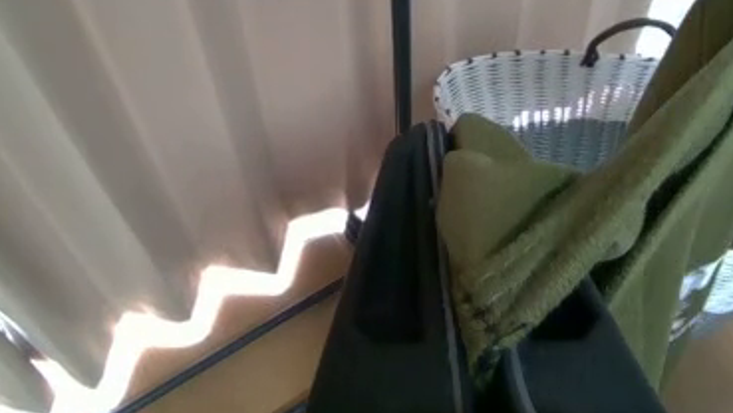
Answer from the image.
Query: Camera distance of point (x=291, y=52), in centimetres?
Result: 94.4 centimetres.
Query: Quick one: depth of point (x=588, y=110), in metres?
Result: 1.014 metres.
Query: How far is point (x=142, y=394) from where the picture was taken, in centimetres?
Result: 114.9 centimetres.
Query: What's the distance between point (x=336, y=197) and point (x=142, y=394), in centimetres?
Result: 47.7 centimetres.
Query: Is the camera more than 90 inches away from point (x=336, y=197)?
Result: No.
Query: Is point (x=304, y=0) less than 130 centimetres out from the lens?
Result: Yes.
